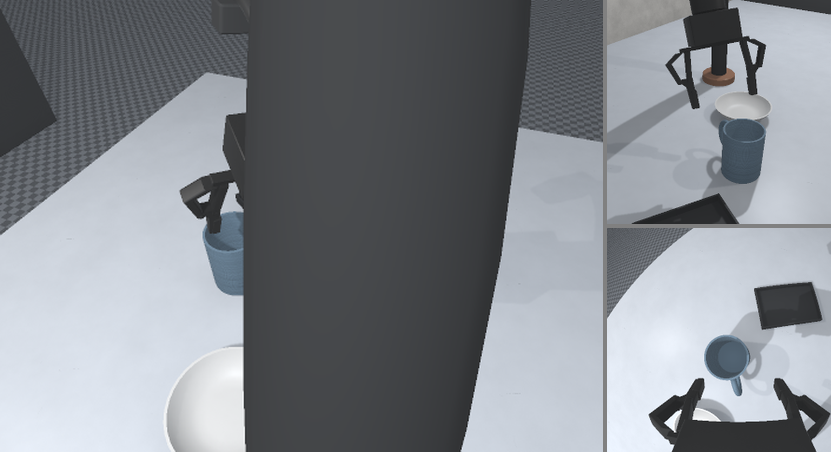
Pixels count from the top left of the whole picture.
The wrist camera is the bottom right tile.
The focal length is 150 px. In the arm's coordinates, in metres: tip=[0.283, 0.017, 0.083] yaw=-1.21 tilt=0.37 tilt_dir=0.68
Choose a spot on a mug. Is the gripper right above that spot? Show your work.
Mug: at (727, 360)
Where the gripper would land: (744, 372)
Gap right in the image: about -0.036 m
Gap up in the image: about 0.025 m
Image right, in the arm's axes = (cos(yaw), sin(yaw)) = (cos(-1.21), sin(-1.21)) = (0.353, -0.936)
Image up, in the arm's axes = (-sin(yaw), cos(yaw)) = (0.936, 0.353)
Move = gap right * image right + gap up * image up = -0.036 * (0.353, -0.936) + 0.025 * (0.936, 0.353) = (0.011, 0.043) m
Goal = tip + move = (0.283, 0.017) + (0.011, 0.043) = (0.294, 0.060) m
Distance to move = sqrt(0.011^2 + 0.043^2) = 0.044 m
Lined up (within 0.02 m)? 0.044 >= 0.02, so no
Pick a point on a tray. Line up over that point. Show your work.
Tray: at (787, 305)
Where the gripper would land: (744, 372)
Gap right in the image: about 0.095 m
Gap up in the image: about 0.144 m
Image right, in the arm's axes = (cos(yaw), sin(yaw)) = (cos(-1.21), sin(-1.21)) = (0.353, -0.936)
Image up, in the arm's axes = (-sin(yaw), cos(yaw)) = (0.936, 0.353)
Move = gap right * image right + gap up * image up = 0.095 * (0.353, -0.936) + 0.144 * (0.936, 0.353) = (0.168, -0.038) m
Goal = tip + move = (0.283, 0.017) + (0.168, -0.038) = (0.451, -0.021) m
Distance to move = sqrt(0.168^2 + (-0.038)^2) = 0.172 m
Lined up before moving (within 0.02 m)? 0.172 >= 0.02, so no
